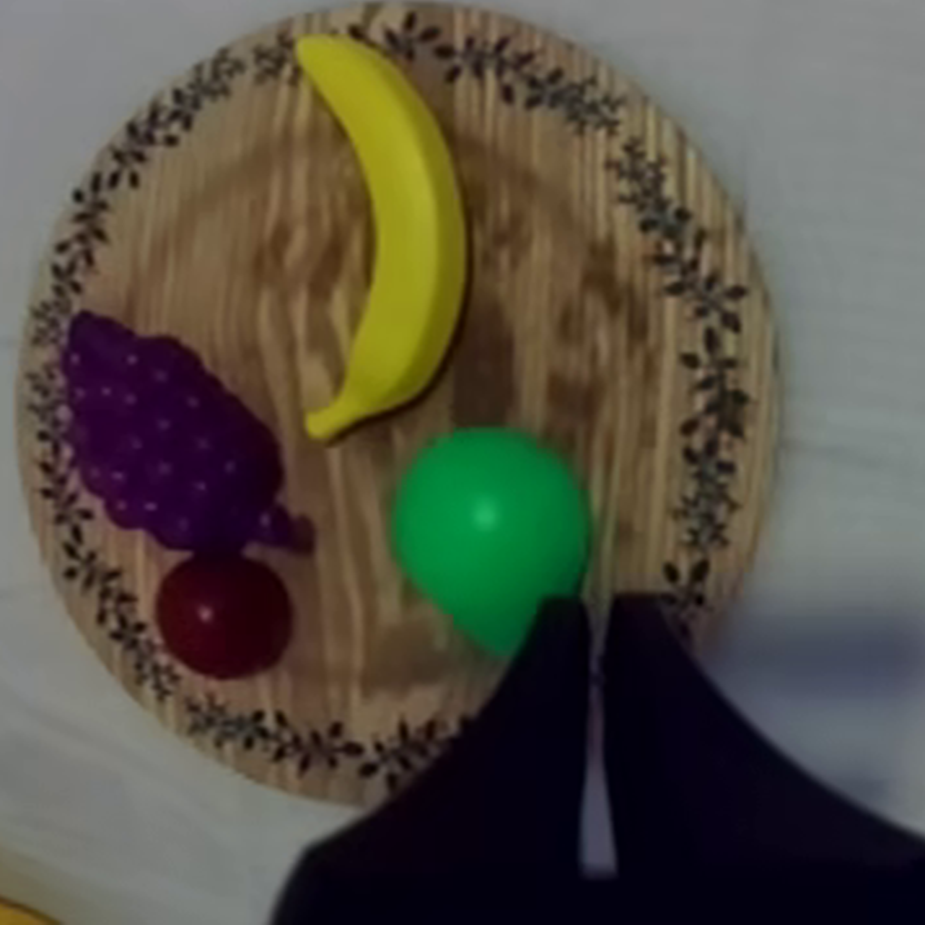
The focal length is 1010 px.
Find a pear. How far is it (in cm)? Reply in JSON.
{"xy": [485, 532], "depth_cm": 33.1}
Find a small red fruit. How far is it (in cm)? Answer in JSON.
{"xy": [226, 610], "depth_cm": 36.3}
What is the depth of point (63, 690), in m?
0.420
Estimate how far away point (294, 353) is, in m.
0.403
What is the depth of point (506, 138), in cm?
38.8
